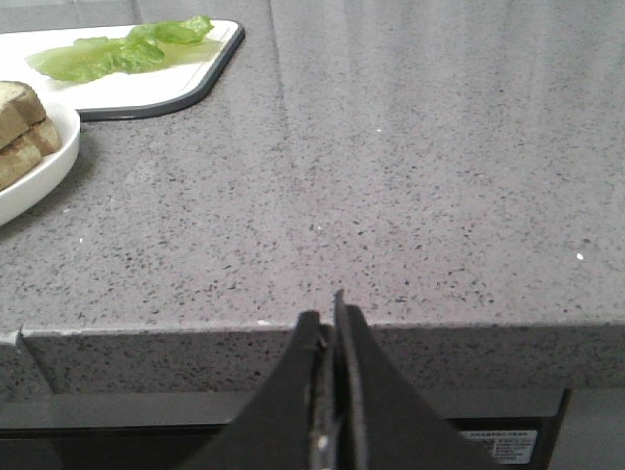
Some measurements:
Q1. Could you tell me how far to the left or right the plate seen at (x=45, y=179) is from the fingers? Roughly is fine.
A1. Left: 15 centimeters

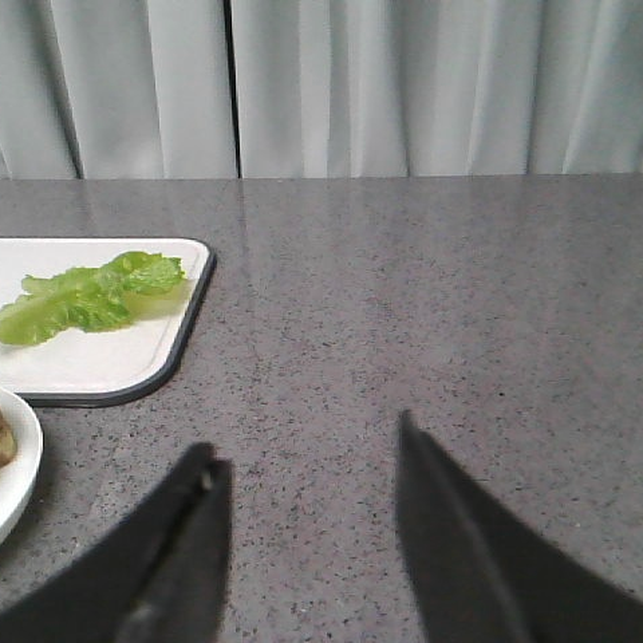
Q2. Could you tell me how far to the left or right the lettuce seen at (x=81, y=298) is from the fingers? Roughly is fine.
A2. Left: 17 centimeters

